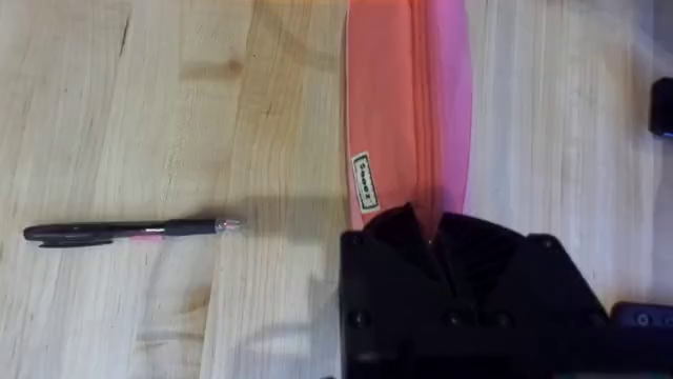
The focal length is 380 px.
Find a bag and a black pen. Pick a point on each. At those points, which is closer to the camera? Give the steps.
Bag: at (405, 100), depth: about 20.8 cm
Black pen: at (133, 231), depth: about 26.4 cm
Depths: 20.8 < 26.4
Closer to the camera: bag
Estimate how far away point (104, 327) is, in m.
0.260
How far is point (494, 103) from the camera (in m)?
0.296
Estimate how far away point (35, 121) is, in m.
0.277
